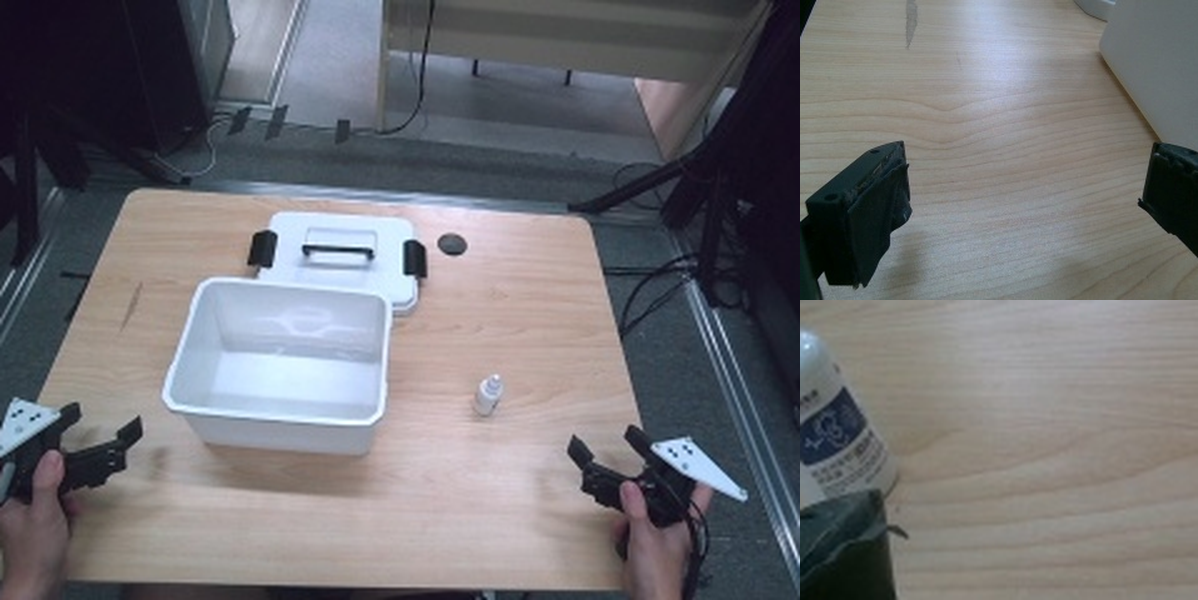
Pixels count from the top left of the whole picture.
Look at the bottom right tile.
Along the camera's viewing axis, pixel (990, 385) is 249 mm out.
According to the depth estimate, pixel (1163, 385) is 212 mm from the camera.
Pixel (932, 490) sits 211 mm from the camera.
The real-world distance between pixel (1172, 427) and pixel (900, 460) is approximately 93 mm.
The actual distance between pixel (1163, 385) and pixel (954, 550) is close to 87 mm.
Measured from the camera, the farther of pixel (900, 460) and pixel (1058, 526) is pixel (900, 460).
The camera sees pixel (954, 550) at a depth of 185 mm.
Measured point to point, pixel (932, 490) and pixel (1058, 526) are 50 mm apart.
